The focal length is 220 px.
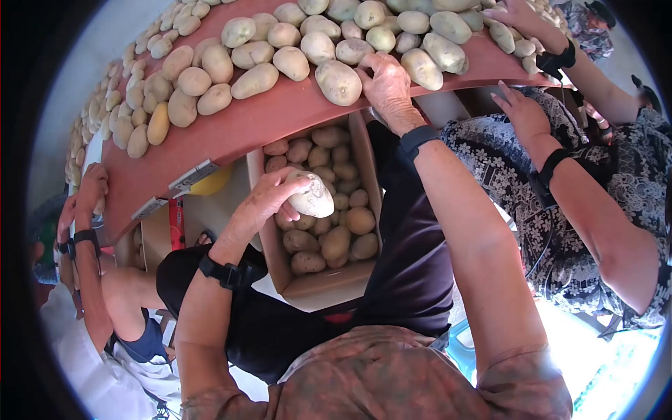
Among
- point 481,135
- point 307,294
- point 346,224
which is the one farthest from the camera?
point 346,224

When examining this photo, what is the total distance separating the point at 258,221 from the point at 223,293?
0.376 feet

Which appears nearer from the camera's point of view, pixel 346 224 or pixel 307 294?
pixel 307 294

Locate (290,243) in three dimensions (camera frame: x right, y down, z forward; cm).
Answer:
(-15.4, 6.4, 49.9)

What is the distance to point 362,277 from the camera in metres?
0.491

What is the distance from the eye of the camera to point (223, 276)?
0.781ft

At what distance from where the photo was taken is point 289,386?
20.7 centimetres

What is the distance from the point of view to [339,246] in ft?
1.660

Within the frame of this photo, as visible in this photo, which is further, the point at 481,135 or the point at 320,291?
the point at 320,291

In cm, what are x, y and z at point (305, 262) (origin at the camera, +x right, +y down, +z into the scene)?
(-12.2, 11.4, 52.0)

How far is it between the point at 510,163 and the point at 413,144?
232 millimetres

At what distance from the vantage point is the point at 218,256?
0.774ft

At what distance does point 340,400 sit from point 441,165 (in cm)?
29.8

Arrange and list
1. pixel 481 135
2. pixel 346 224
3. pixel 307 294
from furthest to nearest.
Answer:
pixel 346 224 > pixel 307 294 > pixel 481 135

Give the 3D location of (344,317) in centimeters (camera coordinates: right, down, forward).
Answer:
(-2.1, 20.5, 40.8)

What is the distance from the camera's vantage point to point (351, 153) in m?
0.589

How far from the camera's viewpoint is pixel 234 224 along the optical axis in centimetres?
24.6

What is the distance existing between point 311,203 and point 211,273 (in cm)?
17.7

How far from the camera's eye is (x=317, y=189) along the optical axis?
321 millimetres

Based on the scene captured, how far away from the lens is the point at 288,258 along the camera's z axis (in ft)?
1.790

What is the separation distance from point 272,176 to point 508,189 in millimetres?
451

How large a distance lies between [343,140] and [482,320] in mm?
548

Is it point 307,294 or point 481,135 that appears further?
point 307,294
